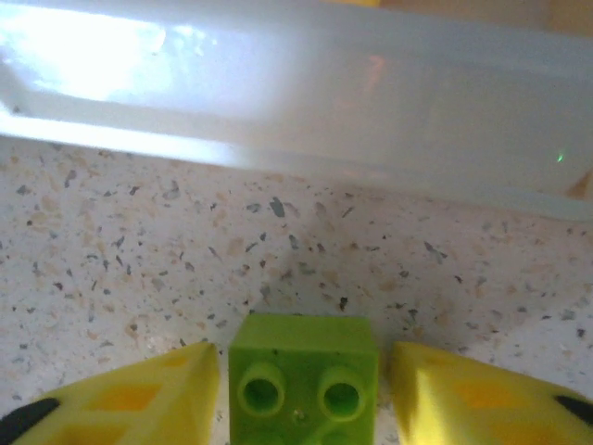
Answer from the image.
Could you estimate how far pixel (193,392) is from the camera? Looks like 2.9 inches.
So how far is pixel (475,383) from the lime green lego near (301,372)? Approximately 1.3 inches.
I want to know how far pixel (400,302) is from pixel (28,384). Best guess: 4.2 inches.
pixel (475,383) or pixel (386,400) nearer to camera The closer one is pixel (475,383).
Is the lime green lego near (301,372) nearer than 4.3 inches to the camera or not? Yes or no? Yes
Checking: how far is pixel (28,384) from my camera right now? Roughly 4.0 inches.
Let me know the depth of pixel (262,423). About 2.9 inches from the camera.
Give the depth of pixel (400,302) relative to the camera. The depth is 3.6 inches.
